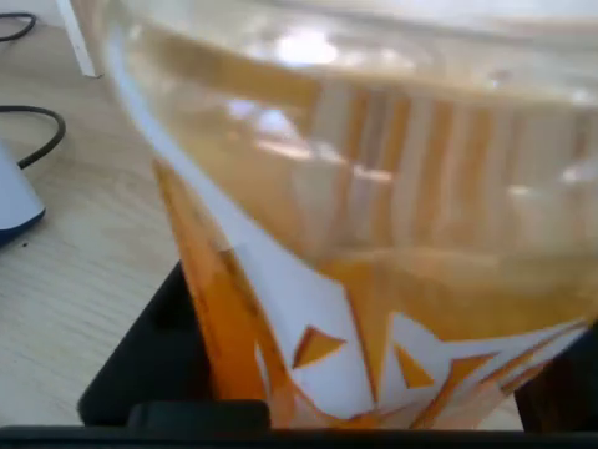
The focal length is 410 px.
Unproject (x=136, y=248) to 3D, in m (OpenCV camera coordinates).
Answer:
(-0.083, 0.012, 0.217)

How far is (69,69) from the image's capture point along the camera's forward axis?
1.323 ft

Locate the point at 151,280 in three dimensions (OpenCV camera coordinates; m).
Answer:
(-0.070, 0.027, 0.201)

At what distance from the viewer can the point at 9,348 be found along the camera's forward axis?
180mm

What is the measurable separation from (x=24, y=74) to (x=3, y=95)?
0.041 m

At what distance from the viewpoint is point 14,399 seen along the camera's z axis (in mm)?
163

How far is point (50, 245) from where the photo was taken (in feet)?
0.747

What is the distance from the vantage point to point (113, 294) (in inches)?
7.69

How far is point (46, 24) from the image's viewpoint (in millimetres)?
510

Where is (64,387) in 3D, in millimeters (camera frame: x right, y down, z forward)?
(-90, 63, 164)

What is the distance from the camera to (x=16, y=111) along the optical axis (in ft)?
1.157

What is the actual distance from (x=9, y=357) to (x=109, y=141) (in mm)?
170

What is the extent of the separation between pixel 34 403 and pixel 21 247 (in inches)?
3.99

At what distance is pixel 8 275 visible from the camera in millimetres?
213

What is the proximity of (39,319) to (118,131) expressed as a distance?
167 millimetres

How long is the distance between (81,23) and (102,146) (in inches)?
6.50

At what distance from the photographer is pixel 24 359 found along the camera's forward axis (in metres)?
0.175

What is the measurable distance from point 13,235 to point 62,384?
0.369 feet
